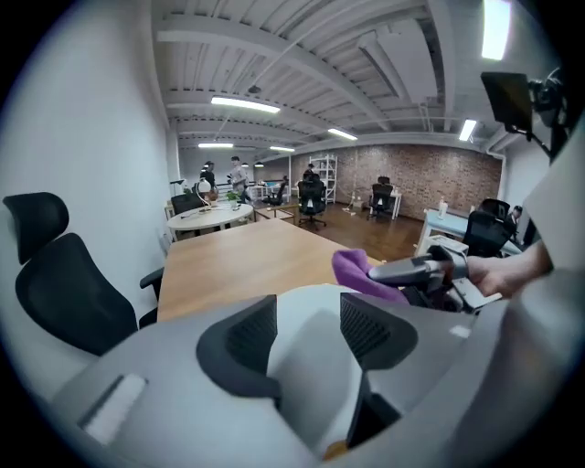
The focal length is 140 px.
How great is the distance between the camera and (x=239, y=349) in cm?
5.8

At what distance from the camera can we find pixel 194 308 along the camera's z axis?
32.6 centimetres

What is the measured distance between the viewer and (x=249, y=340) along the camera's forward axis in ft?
0.217

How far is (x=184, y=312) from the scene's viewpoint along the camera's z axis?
1.012ft

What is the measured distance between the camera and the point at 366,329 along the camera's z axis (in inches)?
2.62

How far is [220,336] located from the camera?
51mm

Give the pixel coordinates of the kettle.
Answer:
[306, 306]
